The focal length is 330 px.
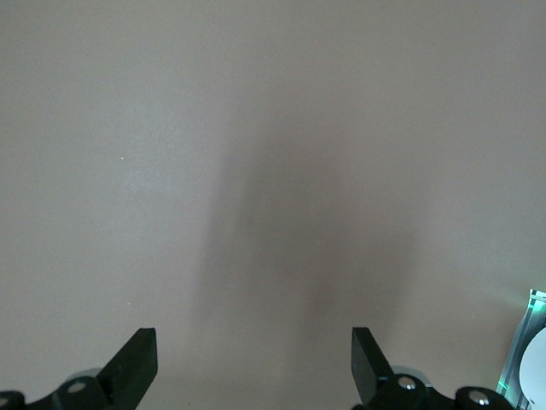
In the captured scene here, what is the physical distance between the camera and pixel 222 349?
1.358 feet

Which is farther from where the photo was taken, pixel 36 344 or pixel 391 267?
pixel 391 267

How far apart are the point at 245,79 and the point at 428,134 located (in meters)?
0.253

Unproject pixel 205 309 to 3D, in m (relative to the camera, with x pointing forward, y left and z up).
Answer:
(0.404, 0.086, -0.123)

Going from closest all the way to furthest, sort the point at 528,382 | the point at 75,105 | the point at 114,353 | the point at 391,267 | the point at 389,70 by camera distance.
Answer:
the point at 75,105
the point at 114,353
the point at 389,70
the point at 391,267
the point at 528,382

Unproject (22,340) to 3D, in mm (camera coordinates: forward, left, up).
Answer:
(364, 281, -146)

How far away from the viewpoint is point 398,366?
474 mm

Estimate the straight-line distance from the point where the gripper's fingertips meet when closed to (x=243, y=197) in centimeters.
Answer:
24.8

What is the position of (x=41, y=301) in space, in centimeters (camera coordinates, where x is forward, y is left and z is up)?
(36.4, 26.0, -10.3)

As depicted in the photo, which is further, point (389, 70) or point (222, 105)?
point (389, 70)

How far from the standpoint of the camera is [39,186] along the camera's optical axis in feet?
1.152

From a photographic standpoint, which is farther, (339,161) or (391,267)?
(391,267)

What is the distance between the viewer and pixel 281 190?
0.408 meters

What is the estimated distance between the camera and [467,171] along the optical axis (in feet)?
1.514

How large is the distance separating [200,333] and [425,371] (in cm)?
33.6

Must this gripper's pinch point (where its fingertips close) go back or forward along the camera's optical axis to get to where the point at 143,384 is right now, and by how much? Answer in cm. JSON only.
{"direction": "back", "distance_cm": 2.9}

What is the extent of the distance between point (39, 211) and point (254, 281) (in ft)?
0.826

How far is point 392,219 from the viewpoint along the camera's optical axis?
44.5cm

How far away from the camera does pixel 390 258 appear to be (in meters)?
0.450

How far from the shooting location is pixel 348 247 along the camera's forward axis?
0.435 metres

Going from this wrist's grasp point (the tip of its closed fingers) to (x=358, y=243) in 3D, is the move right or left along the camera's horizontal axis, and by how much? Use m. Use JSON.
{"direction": "right", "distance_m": 0.120}

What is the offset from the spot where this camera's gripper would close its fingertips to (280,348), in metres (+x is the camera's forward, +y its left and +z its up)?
(0.266, -0.016, -0.120)

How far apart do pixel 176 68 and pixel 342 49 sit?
201 millimetres

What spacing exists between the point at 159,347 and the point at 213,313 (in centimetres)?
7.4

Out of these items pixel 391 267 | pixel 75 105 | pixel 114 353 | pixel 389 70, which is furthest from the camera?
pixel 391 267

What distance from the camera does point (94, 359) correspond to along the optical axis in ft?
1.255

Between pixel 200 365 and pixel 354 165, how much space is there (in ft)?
1.043
